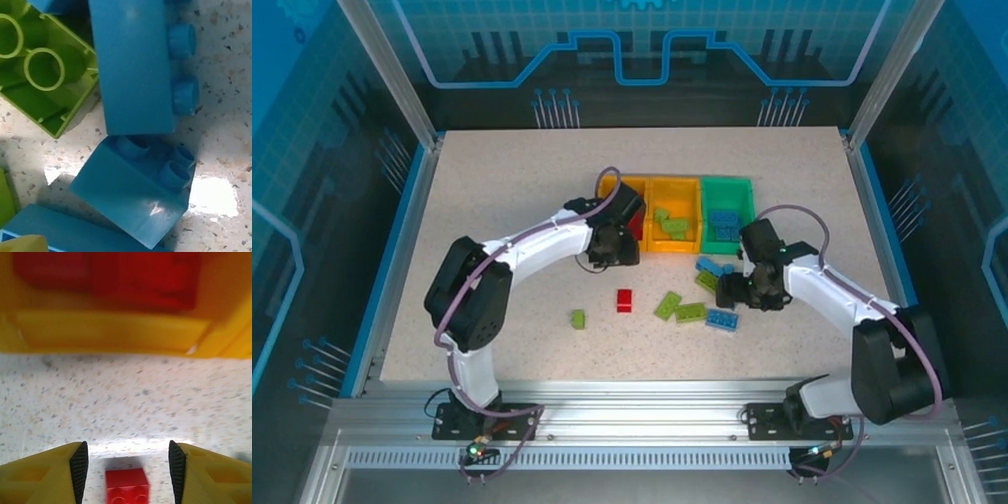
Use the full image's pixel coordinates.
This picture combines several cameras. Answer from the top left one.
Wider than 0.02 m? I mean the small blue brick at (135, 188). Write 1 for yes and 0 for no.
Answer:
1
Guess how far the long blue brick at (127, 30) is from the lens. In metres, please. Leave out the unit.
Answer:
0.085
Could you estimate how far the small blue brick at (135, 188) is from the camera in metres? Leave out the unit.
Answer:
0.097
